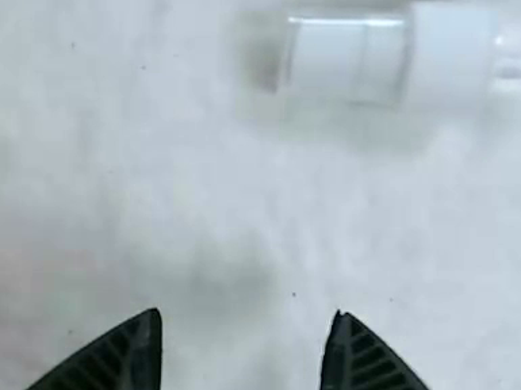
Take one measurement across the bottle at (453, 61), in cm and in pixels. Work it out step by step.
Physical size ≈ 2.0 cm
Opposite edges: (453, 4), (453, 110)
Apparent size = 110 - 4 = 106 px
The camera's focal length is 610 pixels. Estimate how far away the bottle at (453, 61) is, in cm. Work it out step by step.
Distance = focal length × physical size / apparent size = 610 × 2.0 / 106 = 11.5 cm
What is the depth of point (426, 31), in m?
0.117
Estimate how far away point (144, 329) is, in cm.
12.2
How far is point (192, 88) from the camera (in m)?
0.136
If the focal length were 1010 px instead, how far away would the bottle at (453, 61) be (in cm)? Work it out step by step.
Distance = focal length × physical size / apparent size = 1010 × 2.0 / 106 = 19.1 cm
